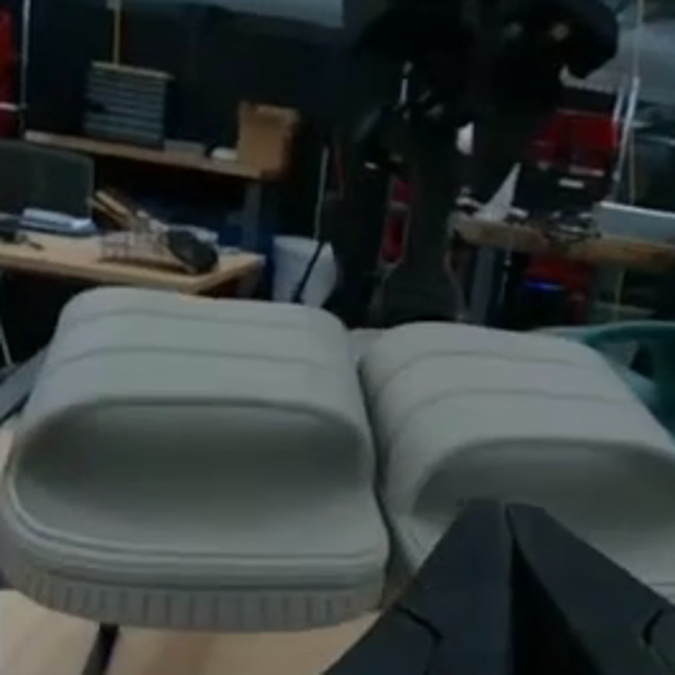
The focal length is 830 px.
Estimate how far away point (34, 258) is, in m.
1.971
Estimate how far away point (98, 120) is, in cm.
491.9
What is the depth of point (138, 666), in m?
0.424
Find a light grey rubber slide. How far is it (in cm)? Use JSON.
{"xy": [187, 518], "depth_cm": 20.8}
